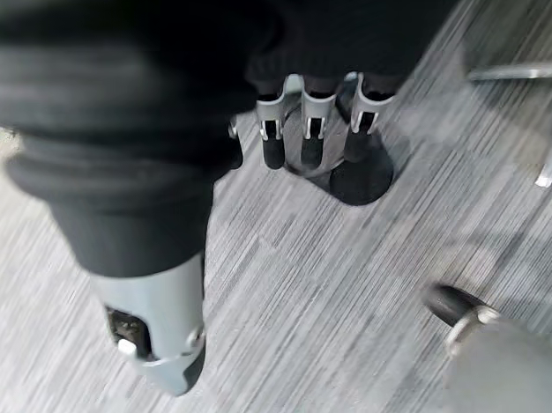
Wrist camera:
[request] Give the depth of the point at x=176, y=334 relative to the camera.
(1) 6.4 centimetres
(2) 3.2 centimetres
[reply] 1
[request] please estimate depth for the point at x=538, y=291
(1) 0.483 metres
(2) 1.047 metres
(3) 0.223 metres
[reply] 1
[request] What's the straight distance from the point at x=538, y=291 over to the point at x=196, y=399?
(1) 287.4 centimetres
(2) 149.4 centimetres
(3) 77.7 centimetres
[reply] 3
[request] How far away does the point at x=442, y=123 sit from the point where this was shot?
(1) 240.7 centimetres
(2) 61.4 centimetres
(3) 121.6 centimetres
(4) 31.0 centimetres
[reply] 2
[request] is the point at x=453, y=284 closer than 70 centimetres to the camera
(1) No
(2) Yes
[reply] 2
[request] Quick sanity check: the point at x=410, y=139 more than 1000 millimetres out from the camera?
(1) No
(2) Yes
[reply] 1
